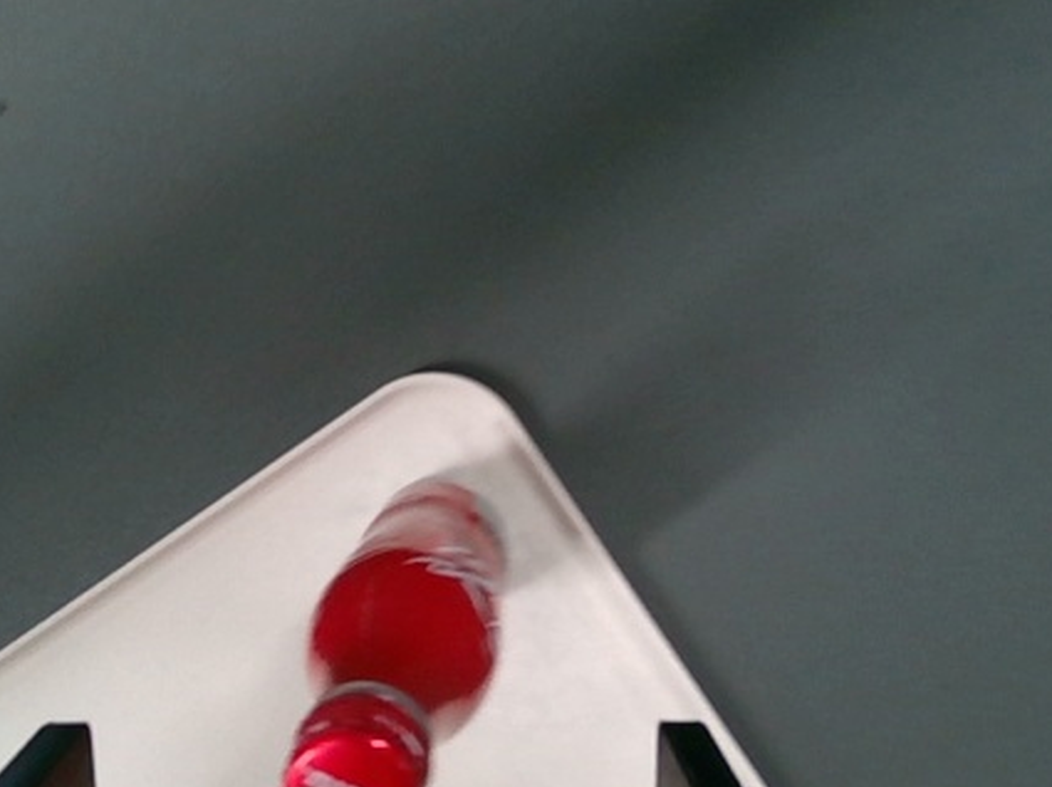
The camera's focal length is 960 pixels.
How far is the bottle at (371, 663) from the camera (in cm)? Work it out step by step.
True span ≈ 4.4 cm
Opposite edges: (310, 652), (485, 685)
Apparent span = √((485 − 310)² + (685 − 652)²) = 178 px
Distance from the camera = focal length × true span ÷ apparent span = 960 × 4.4 ÷ 178 = 23.7 cm
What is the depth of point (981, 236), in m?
0.324
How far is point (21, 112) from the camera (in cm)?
34.7
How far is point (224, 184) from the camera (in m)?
0.344
